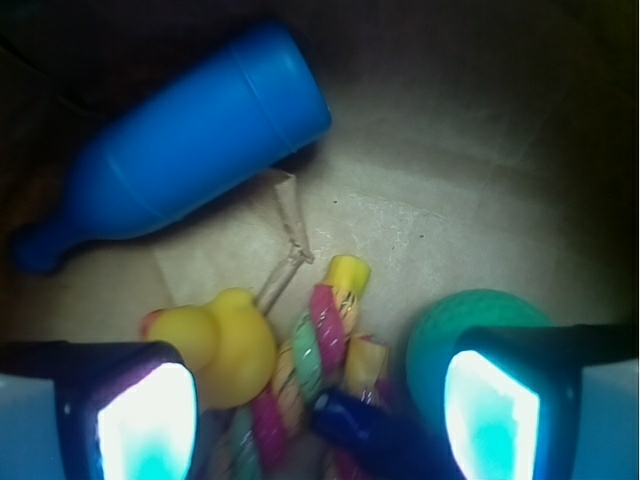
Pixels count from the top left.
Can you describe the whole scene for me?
Several colourful objects lie on a tan, papery surface, including a blue bottle-shaped item, a yellow duck, a green ball and twisted multicoloured pieces. A dark blue object lies across the twisted pieces. Gripper fingers with bright reflections reach in at the lower corners, and the edges of the scene are dim.

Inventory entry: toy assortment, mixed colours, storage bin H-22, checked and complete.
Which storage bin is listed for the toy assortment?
The toy assortment is listed in storage bin H-22.

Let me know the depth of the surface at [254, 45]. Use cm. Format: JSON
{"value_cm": 8.1}

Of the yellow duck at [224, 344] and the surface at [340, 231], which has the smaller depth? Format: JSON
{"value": "yellow duck at [224, 344]"}

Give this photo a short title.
Assorted Toys Seen from a Gripper

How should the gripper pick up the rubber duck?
Squeeze its body gently.

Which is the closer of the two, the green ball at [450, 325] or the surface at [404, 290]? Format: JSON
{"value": "green ball at [450, 325]"}

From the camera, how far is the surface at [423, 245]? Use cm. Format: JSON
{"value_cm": 11.2}

